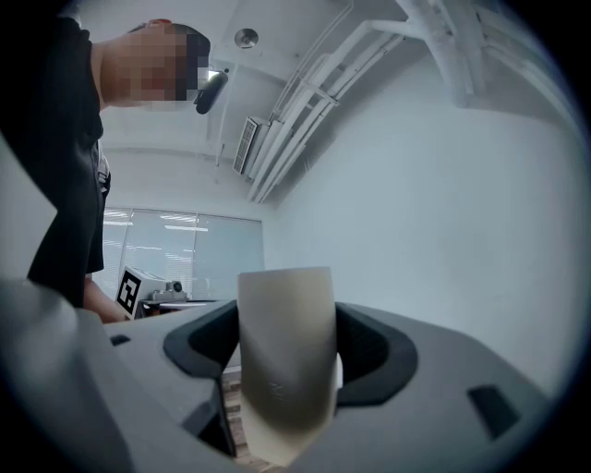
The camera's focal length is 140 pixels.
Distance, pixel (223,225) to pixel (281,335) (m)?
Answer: 2.23 m
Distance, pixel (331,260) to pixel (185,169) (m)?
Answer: 2.67 m
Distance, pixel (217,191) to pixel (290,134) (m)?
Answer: 1.47 m
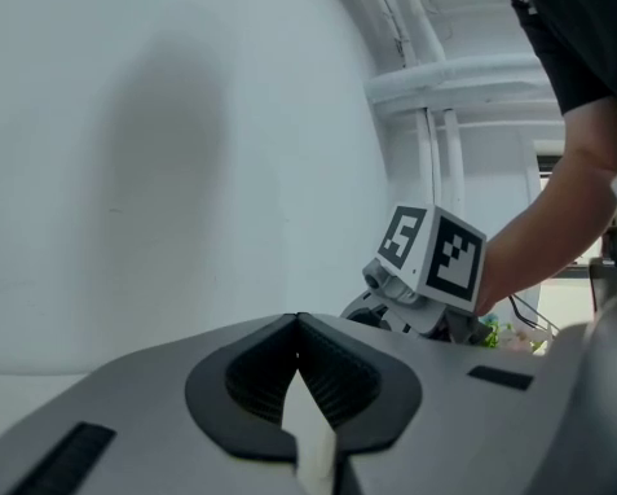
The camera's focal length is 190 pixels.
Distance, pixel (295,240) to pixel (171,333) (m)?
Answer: 0.39 m
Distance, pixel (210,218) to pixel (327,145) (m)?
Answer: 0.53 m
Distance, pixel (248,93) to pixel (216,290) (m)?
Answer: 0.47 m
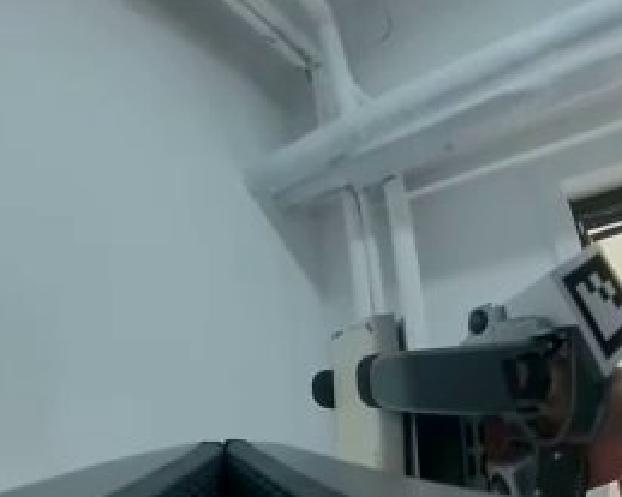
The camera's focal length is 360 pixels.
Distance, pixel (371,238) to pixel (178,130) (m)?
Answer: 0.87 m
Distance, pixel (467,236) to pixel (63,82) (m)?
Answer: 1.59 m
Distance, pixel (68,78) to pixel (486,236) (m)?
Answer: 1.63 m
